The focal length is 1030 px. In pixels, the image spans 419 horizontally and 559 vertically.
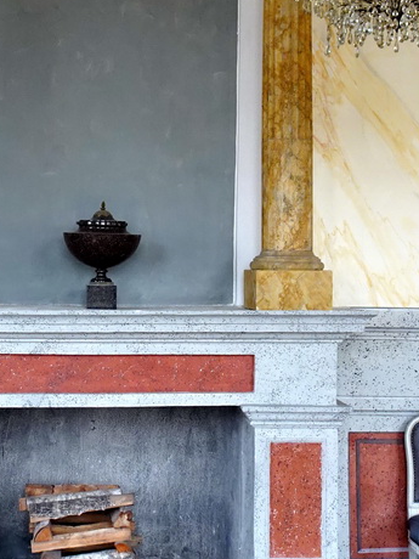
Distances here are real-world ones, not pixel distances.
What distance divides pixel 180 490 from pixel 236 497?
405 mm

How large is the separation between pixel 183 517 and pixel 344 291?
1386 mm

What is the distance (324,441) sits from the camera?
4705 mm

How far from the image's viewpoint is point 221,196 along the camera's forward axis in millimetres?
5130

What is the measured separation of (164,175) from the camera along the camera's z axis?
509 centimetres

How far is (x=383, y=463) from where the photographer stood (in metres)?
5.16

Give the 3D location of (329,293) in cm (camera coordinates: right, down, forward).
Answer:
(56, 6, 483)

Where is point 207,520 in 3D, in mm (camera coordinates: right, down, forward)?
(-16, 1195, 5256)

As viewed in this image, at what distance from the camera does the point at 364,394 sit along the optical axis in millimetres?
5159

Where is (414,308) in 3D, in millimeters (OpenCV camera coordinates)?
(1019, 137, 5205)

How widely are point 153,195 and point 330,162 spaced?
91 cm

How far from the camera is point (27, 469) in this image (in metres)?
5.16

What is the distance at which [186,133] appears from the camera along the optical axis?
510 cm

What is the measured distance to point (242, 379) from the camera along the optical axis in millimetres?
4670

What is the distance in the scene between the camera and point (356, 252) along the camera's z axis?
522 centimetres

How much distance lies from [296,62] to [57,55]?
1188mm

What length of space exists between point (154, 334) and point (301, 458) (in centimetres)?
86

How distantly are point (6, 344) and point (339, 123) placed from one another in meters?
2.01
